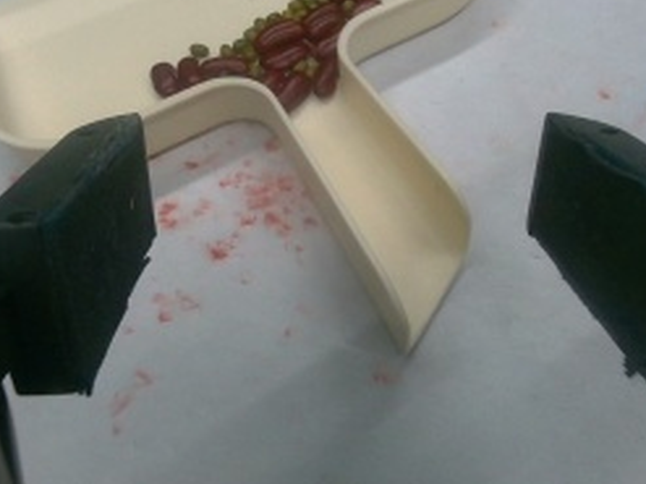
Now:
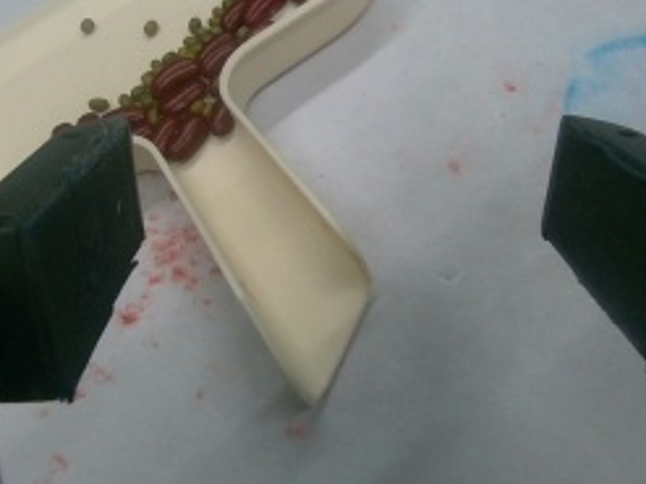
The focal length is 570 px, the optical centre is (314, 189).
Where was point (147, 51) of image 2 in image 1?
[251, 8]
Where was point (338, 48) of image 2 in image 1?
[439, 35]
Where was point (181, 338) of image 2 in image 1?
[272, 278]
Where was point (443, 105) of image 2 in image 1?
[539, 102]
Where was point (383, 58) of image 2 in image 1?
[482, 51]
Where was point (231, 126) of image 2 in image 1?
[333, 90]
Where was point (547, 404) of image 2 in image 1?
[626, 382]
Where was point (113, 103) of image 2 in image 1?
[214, 51]
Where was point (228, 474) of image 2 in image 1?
[314, 408]
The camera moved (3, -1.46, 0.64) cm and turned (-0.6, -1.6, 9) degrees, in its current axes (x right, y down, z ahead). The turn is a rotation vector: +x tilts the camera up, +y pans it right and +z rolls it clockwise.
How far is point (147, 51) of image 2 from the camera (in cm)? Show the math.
In image 1: (251, 8)
Lens distortion: small
Without the rotation = (251, 8) rotated by (0.6, 1.6, -9) degrees = (239, 13)
Disparity in x = 239 - 147 = 92 px
Pixels from centre = 239 - 314 = -75 px
Depth = (focal length * move right - pixels from centre * move ahead) / disparity = (570 * 3 - (-75) * 0.64) / 92 = (1710 - (-48)) / 92 = 1758 / 92 = 19.1 cm
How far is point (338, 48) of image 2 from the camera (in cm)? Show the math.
In image 1: (439, 35)
Lens distortion: small
Without the rotation = (439, 35) rotated by (0.6, 1.6, -9) degrees = (430, 9)
Disparity in x = 430 - 338 = 92 px
Pixels from centre = 430 - 314 = 116 px
Depth = (focal length * move right - pixels from centre * move ahead) / disparity = (570 * 3 - 116 * 0.64) / 92 = (1710 - 74.24) / 92 = 1635.76 / 92 = 17.8 cm
